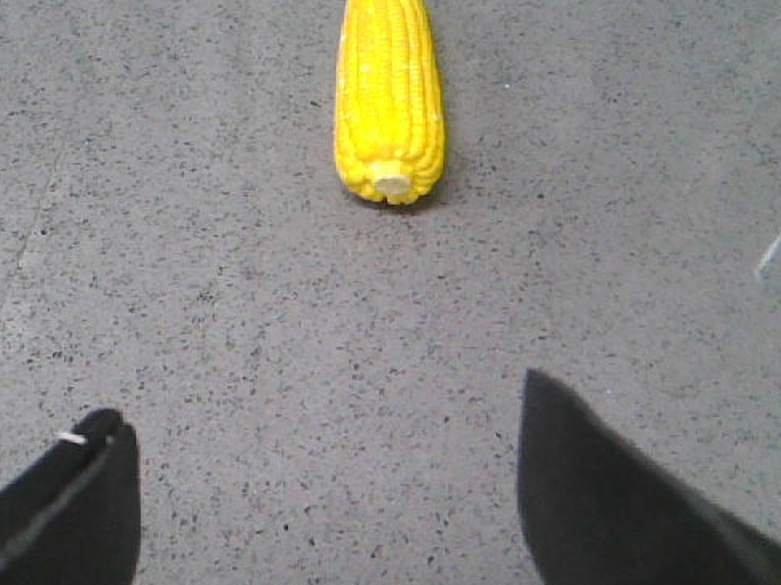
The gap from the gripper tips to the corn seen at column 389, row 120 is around 251mm.
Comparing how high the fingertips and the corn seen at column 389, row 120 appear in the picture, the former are lower.
